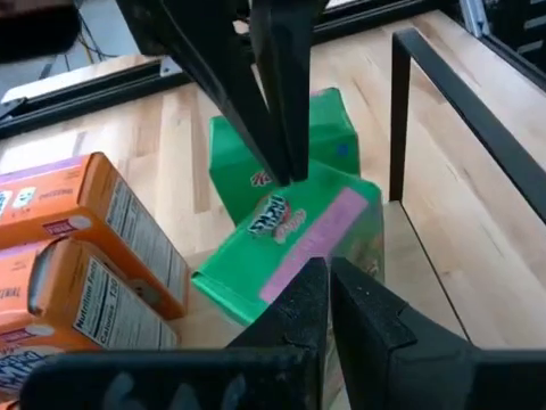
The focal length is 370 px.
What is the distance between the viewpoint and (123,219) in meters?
0.21

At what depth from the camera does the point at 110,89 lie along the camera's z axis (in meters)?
0.60

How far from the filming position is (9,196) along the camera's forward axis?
194 millimetres

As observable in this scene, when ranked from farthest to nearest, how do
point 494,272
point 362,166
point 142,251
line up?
point 362,166 → point 494,272 → point 142,251

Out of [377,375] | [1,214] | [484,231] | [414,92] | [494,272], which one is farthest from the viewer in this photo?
[414,92]

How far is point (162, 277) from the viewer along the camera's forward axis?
241 millimetres

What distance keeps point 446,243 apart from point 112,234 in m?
0.25

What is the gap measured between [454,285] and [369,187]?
0.603 ft

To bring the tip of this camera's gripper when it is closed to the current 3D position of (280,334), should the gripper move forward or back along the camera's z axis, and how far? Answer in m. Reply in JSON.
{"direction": "back", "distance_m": 0.047}

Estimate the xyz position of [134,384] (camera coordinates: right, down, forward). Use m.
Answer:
(-0.013, 0.017, 0.036)

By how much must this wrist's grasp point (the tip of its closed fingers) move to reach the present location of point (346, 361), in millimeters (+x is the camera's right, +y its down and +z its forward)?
(0, 15, -27)

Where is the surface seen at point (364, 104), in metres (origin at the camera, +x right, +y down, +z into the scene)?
(0.114, -0.125, 0.452)

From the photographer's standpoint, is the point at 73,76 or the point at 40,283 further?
the point at 73,76

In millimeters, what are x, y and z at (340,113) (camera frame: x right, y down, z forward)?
(33, -44, 176)

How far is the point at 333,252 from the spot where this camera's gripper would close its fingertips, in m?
0.02

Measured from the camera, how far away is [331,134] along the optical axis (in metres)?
0.17

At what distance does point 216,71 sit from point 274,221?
2.22 inches

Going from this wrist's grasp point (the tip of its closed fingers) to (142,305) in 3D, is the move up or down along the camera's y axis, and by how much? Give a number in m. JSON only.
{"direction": "down", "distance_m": 0.037}

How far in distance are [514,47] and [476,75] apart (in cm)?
26.6

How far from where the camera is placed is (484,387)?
0.03 metres

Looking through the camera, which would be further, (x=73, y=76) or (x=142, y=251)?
(x=73, y=76)

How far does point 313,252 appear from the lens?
12.9cm

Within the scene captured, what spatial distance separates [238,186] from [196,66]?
0.219 ft

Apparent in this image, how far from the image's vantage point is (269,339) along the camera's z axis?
2.37 inches

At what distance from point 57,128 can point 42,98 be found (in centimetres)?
8.3

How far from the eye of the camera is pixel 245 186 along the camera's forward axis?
0.19m

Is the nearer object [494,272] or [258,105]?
[258,105]
